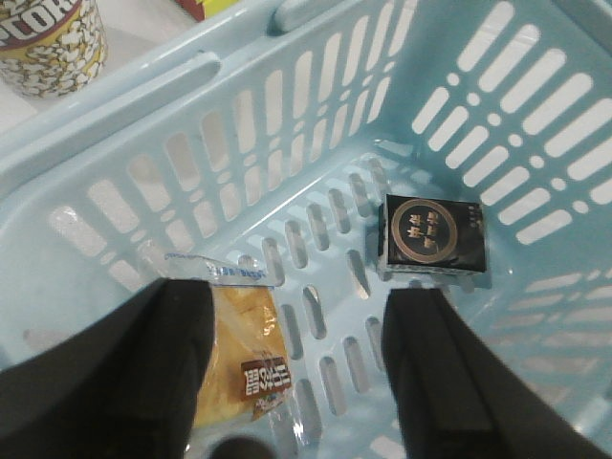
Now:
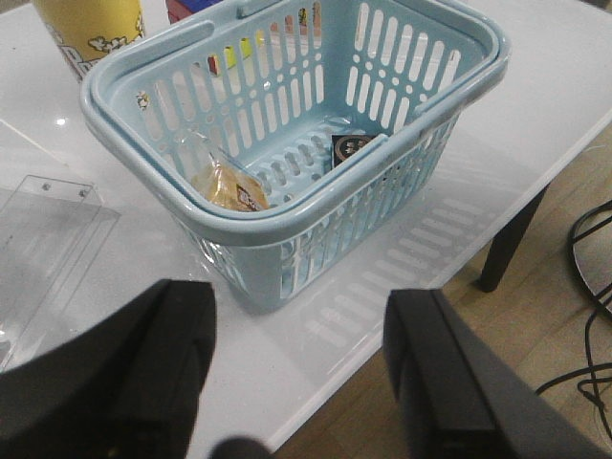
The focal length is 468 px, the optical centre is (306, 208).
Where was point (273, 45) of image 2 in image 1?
[326, 68]
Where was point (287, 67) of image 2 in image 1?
[337, 92]
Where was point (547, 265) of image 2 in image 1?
hidden
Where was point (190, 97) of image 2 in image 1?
[163, 182]
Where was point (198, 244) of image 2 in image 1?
hidden
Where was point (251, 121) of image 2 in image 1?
[265, 175]
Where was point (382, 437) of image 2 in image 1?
hidden
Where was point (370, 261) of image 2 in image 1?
hidden
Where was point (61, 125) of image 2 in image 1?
out of view
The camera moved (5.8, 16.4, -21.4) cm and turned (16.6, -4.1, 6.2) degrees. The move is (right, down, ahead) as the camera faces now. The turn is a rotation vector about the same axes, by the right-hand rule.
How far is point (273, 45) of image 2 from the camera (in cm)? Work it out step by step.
In image 1: (326, 68)
Lens distortion: small
Without the rotation = (326, 68) rotated by (-16.6, 4.1, -6.2) degrees = (351, 204)
Parallax in y = 204 - 45 = 159 px
Pixels from centre = 204 - 208 = -4 px
Depth = (focal length × move down - pixels from centre × move ahead) / parallax = (468 × 16.4 - (-4) × (-21.4)) / 159 = (7675.2 - 85.6) / 159 = 7589.6 / 159 = 47.7 cm
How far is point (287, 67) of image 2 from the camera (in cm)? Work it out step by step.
In image 1: (337, 92)
Lens distortion: small
Without the rotation = (337, 92) rotated by (-16.6, 4.1, -6.2) degrees = (364, 225)
Parallax in y = 225 - 67 = 158 px
Pixels from centre = 225 - 208 = 17 px
Depth = (focal length × move down - pixels from centre × move ahead) / parallax = (468 × 16.4 - 17 × (-21.4)) / 158 = (7675.2 - (-363.8)) / 158 = 8039 / 158 = 50.9 cm
